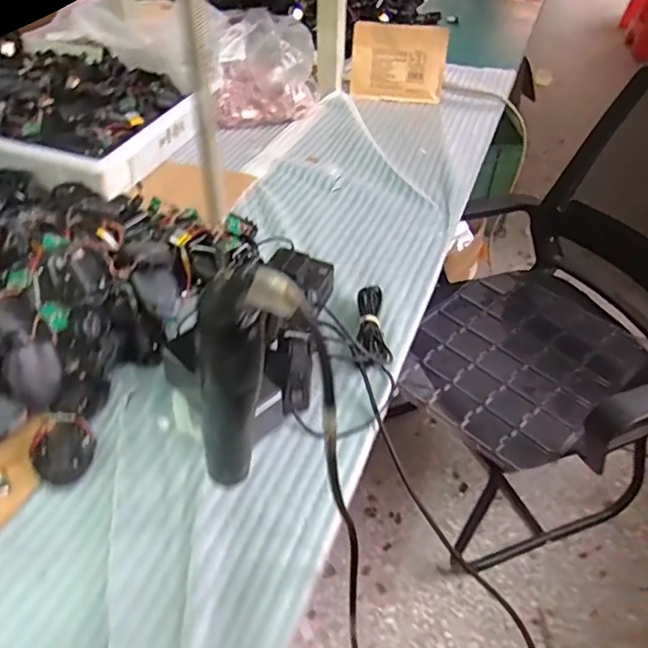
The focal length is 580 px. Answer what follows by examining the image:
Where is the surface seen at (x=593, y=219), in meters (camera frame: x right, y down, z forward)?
(0.521, -0.202, 1.122)

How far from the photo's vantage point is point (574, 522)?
126.7cm

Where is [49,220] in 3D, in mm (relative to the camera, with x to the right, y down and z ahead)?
(-309, -116, 652)

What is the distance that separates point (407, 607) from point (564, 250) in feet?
2.635

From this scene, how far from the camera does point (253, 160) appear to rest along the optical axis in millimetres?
944

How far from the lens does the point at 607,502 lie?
4.332 feet

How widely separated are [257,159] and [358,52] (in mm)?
360

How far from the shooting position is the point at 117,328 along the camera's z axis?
59.9 centimetres

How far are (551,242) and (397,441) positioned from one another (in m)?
0.590

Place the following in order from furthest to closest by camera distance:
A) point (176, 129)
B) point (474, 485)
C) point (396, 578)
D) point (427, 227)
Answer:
point (474, 485)
point (396, 578)
point (176, 129)
point (427, 227)

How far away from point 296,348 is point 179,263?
0.649 ft

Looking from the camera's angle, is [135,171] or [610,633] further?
[610,633]

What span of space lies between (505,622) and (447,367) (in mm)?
521

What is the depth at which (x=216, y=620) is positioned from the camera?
434mm

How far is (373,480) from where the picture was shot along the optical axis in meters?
1.309

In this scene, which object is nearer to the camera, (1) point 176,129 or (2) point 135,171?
(2) point 135,171

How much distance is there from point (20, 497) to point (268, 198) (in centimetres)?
52.6

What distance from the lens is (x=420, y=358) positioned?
1.091m

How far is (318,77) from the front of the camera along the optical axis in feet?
3.588

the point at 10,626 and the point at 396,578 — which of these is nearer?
the point at 10,626

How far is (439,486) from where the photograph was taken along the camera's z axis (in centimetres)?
133.7

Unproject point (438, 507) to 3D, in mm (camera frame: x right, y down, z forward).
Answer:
(258, 415, 1311)

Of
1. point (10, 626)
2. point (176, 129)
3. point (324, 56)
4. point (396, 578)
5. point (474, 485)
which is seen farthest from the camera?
point (474, 485)
